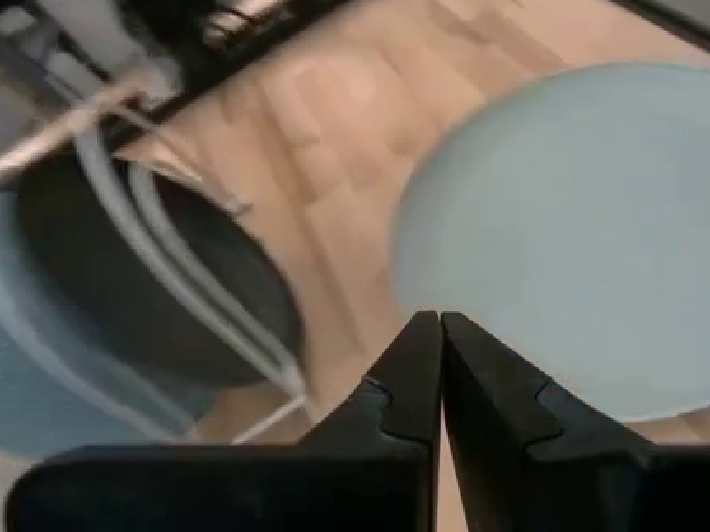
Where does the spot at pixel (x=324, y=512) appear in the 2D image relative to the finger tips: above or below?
below
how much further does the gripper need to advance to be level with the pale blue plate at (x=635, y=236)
21.2 cm
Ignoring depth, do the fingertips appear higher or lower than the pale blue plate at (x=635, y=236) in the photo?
lower
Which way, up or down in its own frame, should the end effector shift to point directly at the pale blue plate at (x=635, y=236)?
down
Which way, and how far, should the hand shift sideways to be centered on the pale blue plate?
13.8 cm right
